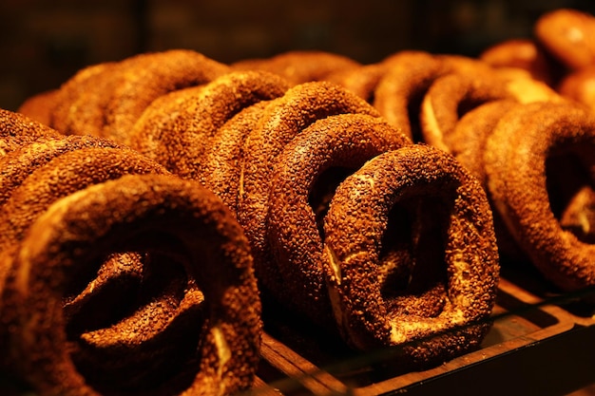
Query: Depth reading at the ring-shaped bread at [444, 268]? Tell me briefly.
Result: In camera coordinates, the ring-shaped bread at [444, 268] has a depth of 28.8 in.
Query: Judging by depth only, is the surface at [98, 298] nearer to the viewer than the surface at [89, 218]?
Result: Nope.
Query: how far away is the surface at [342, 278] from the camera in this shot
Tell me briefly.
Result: The surface at [342, 278] has a depth from the camera of 25.9 in.
